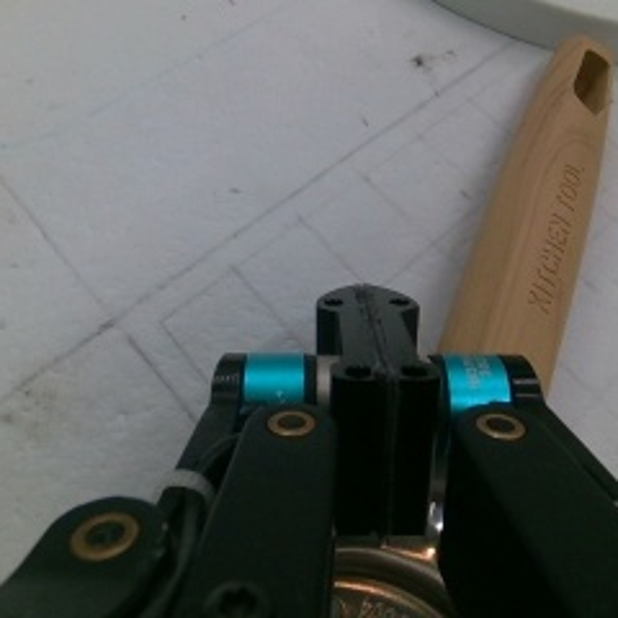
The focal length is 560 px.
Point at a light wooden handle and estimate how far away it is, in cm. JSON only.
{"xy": [511, 302], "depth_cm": 9.8}
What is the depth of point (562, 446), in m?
0.066
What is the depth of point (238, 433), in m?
0.078
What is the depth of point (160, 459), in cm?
10.6
